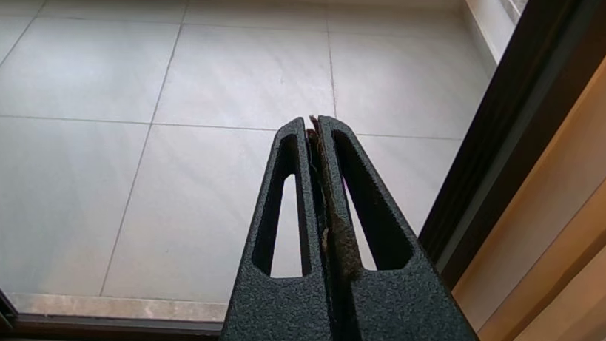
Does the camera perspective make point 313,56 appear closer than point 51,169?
No

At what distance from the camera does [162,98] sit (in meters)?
1.591

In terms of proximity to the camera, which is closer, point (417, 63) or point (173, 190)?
point (173, 190)

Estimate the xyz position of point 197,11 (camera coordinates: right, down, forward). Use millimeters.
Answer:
(-452, -677, 1958)

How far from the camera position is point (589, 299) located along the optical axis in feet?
1.764

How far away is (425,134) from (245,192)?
64.9 cm

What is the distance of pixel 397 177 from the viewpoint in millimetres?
1458

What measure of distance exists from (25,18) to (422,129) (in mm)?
1599

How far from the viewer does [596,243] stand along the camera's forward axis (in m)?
0.534

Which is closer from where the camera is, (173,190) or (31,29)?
(173,190)

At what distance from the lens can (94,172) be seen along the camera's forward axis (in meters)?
1.353

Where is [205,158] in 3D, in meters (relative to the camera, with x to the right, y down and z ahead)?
(-0.304, -0.038, 1.436)

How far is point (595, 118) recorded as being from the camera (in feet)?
1.558

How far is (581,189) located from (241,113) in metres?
1.211

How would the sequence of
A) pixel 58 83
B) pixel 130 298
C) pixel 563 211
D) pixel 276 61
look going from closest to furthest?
1. pixel 563 211
2. pixel 130 298
3. pixel 58 83
4. pixel 276 61

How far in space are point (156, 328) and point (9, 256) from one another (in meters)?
0.446

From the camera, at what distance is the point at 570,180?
20.17 inches

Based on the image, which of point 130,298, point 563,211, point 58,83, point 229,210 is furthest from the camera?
point 58,83

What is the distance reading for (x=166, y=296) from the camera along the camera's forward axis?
1.141 meters

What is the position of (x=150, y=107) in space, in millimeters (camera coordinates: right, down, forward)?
(-516, -212, 1552)

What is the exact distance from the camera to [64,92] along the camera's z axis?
5.103ft

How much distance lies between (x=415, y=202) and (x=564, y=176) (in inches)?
35.09

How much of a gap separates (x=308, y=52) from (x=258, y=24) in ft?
0.895
